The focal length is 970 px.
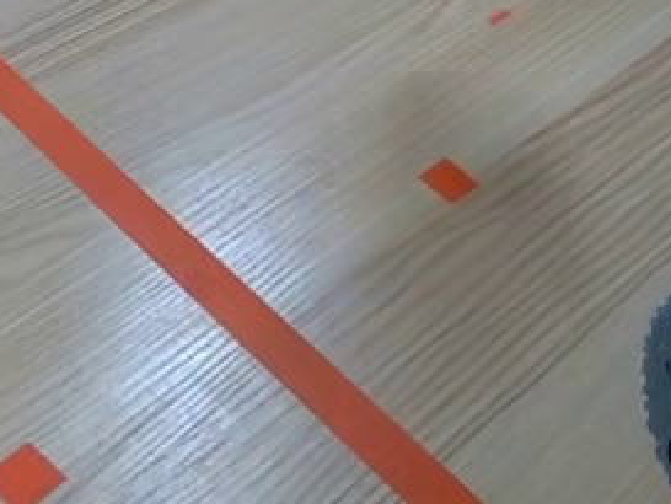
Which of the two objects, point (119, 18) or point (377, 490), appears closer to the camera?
point (377, 490)

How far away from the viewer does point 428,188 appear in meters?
0.414

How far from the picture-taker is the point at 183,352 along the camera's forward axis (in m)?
0.342

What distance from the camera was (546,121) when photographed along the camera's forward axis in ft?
1.487

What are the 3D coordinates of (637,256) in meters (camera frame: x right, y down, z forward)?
(0.119, 0.002, 0.410)

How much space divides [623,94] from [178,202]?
21.9 cm

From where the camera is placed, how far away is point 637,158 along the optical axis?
447 mm

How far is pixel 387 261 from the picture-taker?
15.19 inches

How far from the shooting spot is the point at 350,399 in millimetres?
343

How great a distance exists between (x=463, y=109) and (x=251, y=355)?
16.7 centimetres

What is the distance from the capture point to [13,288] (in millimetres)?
345

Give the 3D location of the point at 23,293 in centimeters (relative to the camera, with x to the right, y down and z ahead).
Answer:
(-11.5, 1.5, 34.5)

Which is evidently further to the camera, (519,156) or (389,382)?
(519,156)

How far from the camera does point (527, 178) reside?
428 mm

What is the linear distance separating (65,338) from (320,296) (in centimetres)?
9.7

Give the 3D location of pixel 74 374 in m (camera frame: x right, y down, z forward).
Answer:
(-0.091, 0.043, 0.328)

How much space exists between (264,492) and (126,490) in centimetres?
4.5

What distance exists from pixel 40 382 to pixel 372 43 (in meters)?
0.236

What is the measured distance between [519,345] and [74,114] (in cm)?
20.5

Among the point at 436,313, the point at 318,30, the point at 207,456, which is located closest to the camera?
the point at 207,456

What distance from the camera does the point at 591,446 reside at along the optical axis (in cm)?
35.0

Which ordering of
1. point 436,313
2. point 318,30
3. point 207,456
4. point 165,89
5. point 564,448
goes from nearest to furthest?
point 207,456 < point 564,448 < point 436,313 < point 165,89 < point 318,30
